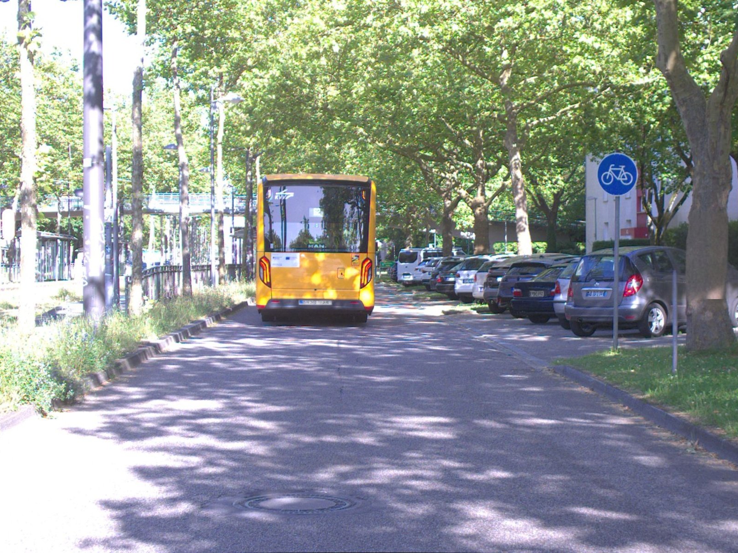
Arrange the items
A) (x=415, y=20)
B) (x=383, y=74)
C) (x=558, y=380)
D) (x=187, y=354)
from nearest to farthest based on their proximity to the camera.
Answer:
(x=558, y=380)
(x=187, y=354)
(x=415, y=20)
(x=383, y=74)

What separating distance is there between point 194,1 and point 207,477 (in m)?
32.7

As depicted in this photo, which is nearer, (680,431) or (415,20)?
(680,431)

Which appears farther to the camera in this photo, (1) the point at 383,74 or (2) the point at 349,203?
(1) the point at 383,74

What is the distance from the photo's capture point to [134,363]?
19833 mm

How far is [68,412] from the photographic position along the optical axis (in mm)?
14387

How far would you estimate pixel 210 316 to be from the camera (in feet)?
107

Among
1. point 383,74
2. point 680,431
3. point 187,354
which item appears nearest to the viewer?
point 680,431

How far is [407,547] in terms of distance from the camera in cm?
813

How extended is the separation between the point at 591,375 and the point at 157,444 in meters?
7.44

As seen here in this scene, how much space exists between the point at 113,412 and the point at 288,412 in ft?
5.29

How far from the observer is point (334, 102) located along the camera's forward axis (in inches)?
2252

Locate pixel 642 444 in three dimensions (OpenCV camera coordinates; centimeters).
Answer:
(216, 132, 1251)

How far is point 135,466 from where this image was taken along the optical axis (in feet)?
36.4

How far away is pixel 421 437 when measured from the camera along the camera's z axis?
1289 centimetres

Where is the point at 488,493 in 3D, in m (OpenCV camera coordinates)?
(0.75, 1.35, 9.89)

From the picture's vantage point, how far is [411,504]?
31.1 ft

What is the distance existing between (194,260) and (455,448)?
32.8 m

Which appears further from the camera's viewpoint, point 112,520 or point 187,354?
point 187,354

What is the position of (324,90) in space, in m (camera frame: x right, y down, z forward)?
(-1.60, -6.58, 56.19)

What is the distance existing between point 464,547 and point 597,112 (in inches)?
1921

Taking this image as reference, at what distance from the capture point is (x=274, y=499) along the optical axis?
31.2 feet

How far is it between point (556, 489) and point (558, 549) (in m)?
2.12
